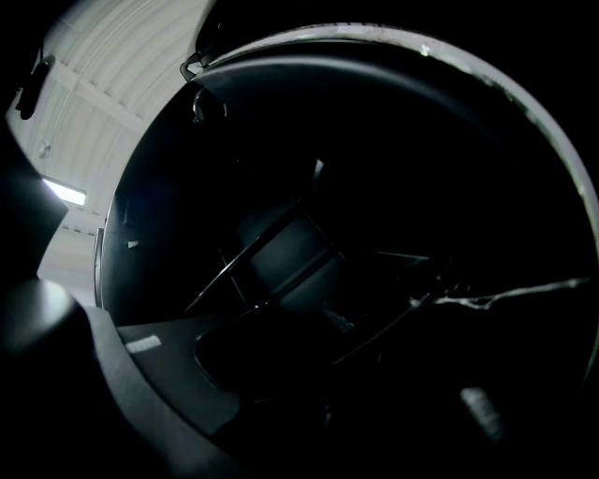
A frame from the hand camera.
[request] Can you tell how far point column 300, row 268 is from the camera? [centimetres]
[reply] 33.0 centimeters
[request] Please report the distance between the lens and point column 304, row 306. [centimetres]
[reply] 30.9 centimeters
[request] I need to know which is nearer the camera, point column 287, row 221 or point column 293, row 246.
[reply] point column 287, row 221
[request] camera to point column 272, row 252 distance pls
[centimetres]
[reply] 35.9 centimeters
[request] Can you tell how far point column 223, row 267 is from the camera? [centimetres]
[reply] 37.5 centimeters
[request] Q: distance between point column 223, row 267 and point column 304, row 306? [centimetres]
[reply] 25.5 centimeters
